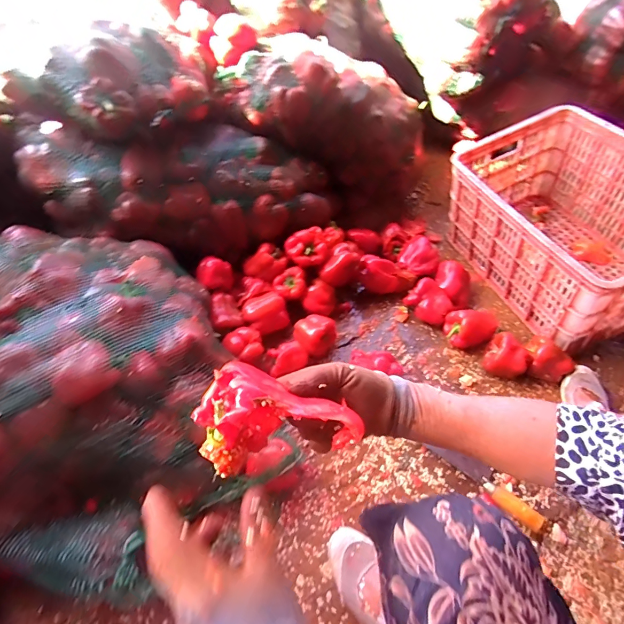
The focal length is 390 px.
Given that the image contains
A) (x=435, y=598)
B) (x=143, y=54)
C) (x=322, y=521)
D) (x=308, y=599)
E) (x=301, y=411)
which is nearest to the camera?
(x=435, y=598)

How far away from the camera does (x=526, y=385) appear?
0.881 meters

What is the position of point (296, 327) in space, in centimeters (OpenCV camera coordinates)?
(-3.7, 3.5, 90.1)

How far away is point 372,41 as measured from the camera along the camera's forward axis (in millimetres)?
1393

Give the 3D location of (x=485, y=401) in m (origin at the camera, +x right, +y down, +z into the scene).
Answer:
(0.177, 0.091, 0.396)

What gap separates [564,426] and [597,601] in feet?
1.653

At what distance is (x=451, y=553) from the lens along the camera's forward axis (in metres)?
0.268

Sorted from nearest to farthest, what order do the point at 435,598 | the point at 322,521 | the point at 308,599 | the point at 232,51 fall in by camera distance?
the point at 435,598, the point at 308,599, the point at 322,521, the point at 232,51

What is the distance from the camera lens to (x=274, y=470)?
65.4 cm

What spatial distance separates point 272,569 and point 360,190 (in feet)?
3.332

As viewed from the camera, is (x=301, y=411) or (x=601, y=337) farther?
(x=601, y=337)

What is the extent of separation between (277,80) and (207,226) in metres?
0.363

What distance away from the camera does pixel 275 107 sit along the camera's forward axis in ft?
2.911

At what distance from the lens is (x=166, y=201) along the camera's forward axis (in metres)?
0.878

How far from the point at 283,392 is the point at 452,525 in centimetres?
16.8

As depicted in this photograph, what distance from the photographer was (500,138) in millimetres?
1039

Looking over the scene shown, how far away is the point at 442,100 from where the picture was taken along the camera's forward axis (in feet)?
4.525

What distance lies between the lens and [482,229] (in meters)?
1.019

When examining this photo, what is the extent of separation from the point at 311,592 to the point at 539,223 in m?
1.121

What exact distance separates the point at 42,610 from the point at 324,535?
0.448 metres

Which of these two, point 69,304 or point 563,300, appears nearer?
point 69,304

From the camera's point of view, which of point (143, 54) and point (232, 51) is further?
point (232, 51)

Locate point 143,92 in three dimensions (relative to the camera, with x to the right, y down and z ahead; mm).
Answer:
(-329, -429, 760)
